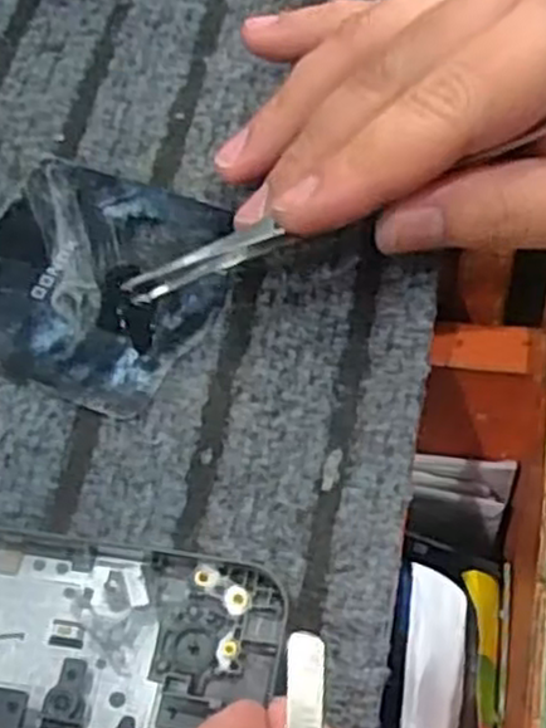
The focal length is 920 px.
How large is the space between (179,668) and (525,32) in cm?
17.7

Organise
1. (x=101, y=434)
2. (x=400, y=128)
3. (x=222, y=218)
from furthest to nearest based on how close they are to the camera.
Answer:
(x=222, y=218)
(x=101, y=434)
(x=400, y=128)

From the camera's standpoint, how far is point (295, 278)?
0.283 m

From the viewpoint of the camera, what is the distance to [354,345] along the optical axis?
0.269 m

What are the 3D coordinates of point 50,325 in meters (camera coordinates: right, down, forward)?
(-0.065, -0.010, 0.281)

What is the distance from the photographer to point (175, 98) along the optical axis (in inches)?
12.89

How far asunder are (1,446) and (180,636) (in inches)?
3.08

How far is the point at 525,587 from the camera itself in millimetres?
307

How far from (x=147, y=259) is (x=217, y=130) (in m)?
0.057

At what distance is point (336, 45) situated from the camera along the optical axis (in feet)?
0.904

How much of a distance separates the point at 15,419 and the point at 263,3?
0.180 meters

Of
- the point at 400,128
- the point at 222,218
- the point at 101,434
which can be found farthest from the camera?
the point at 222,218

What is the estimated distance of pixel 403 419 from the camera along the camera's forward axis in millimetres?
254

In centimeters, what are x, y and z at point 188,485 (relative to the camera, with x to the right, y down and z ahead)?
(-2.3, 3.4, 25.0)

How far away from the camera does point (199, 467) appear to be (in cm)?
25.3

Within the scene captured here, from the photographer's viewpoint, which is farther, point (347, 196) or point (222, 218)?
point (222, 218)

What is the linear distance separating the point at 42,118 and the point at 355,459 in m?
0.168

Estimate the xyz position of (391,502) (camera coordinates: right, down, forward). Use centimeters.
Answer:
(3.2, 3.7, 24.1)

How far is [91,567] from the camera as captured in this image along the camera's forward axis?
9.30 inches

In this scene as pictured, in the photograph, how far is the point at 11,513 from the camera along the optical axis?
0.828 ft

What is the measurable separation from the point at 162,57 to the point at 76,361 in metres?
0.126

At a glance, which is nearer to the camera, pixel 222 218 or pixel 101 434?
pixel 101 434
